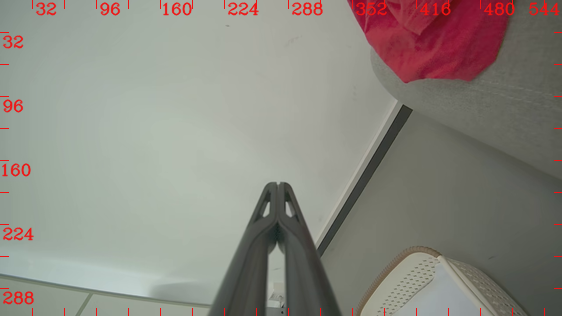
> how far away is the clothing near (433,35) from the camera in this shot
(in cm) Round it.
17 cm.
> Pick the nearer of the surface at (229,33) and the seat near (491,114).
It looks like the seat near (491,114) is nearer.
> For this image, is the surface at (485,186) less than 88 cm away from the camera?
yes
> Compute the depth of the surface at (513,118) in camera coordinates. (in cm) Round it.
Maybe 17 cm.
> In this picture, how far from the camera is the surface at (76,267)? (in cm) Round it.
I'd say 90 cm.
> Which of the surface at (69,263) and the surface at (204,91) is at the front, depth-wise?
The surface at (204,91), by the look of it.
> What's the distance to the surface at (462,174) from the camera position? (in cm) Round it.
About 48 cm from the camera.
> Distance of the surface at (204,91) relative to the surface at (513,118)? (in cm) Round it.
Somewhere around 61 cm.
